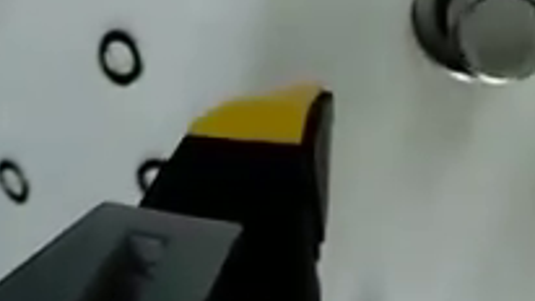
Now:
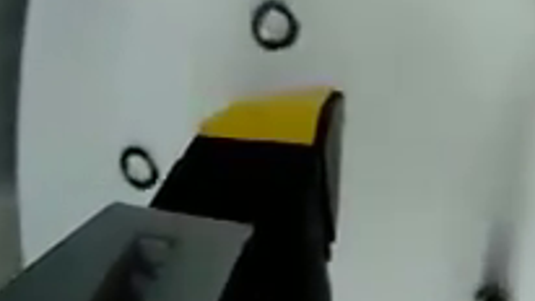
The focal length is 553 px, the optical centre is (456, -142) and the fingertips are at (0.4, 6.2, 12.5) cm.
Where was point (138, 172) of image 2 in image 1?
[12, 185]
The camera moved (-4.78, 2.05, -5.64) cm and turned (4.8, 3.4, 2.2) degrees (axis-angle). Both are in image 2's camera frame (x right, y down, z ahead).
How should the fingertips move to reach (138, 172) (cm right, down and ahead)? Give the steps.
Match in image 1: (12, 185)
Lens distortion: too large to triangulate
Estimated depth ≈ 17.0 cm
Right of the camera ≈ -13.0 cm
Down from the camera ≈ 12.8 cm
Offset = (right, down, depth) − fingertips = (-13.0, 12.8, 17.0) − (0.4, 6.2, 12.5) = (-13.4, 6.6, 4.5) cm
Between the fingers? no
